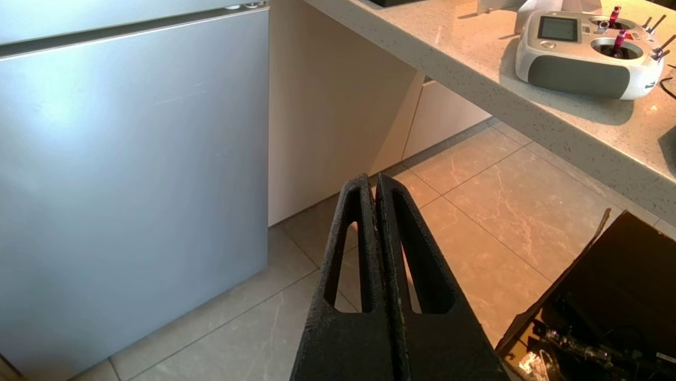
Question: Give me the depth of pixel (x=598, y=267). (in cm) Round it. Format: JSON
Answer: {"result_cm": 114}

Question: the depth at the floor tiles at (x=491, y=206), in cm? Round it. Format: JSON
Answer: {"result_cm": 157}

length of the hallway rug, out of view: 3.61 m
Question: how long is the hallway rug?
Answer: the hallway rug is 3.61 m long.

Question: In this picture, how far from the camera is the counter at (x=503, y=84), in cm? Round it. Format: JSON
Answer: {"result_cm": 50}

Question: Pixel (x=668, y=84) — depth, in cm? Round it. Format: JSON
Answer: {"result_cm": 56}

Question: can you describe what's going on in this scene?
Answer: a closed black gripper points into what looks like a kitchen, with a pale fridge-like appliance on the left and a speckled counter on the right. a white controller with a small screen sits on the counter. below it, an open box with dark odds and ends rests on the tiled floor.

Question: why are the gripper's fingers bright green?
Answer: they're not green, they're black

